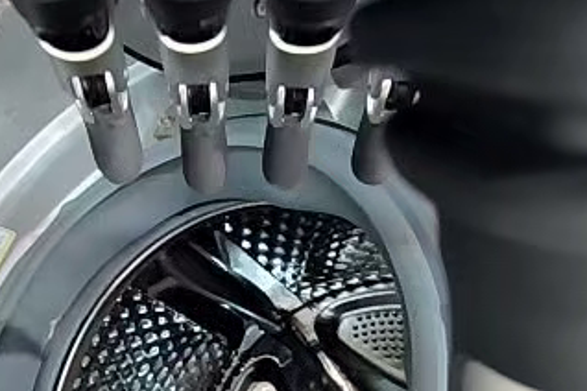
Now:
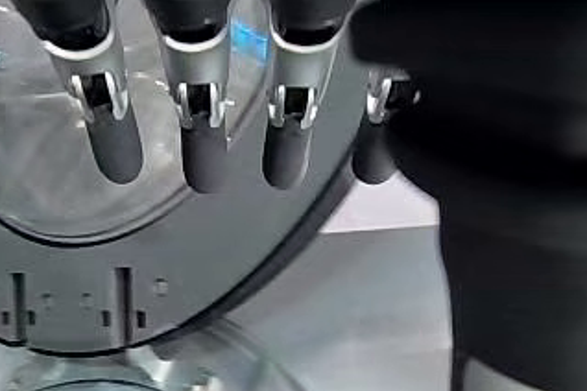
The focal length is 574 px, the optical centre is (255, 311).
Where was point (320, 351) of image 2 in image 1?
hidden
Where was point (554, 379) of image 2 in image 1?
on the gripper
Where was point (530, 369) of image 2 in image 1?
on the gripper
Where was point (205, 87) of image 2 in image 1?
on the gripper
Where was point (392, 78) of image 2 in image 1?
on the gripper
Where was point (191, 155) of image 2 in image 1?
on the gripper
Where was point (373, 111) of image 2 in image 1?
on the gripper
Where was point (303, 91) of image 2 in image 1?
on the gripper
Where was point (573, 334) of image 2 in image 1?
on the gripper
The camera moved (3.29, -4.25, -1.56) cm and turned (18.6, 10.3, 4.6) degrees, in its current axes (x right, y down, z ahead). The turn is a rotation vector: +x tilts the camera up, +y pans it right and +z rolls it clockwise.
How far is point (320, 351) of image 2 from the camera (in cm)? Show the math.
Same point in image 1: hidden, so can't triangulate
Depth by eye ≈ 31.3 cm
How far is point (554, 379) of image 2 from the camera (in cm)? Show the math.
Same point in image 1: it moves with the camera, so can't triangulate
Depth by eye ≈ 6.7 cm
